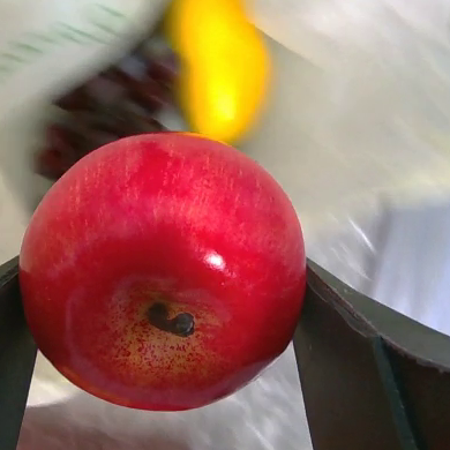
(1) For this image, determine the depth of the red apple at pixel (163, 268).
Solution: ~10.0 cm
(2) Is the red apple at pixel (163, 268)'s width bigger than 9.7 cm? Yes or no?
Solution: no
(3) Distance, the yellow fruit at pixel (220, 55) to the red apple at pixel (163, 268)?
Solution: ~20.8 cm
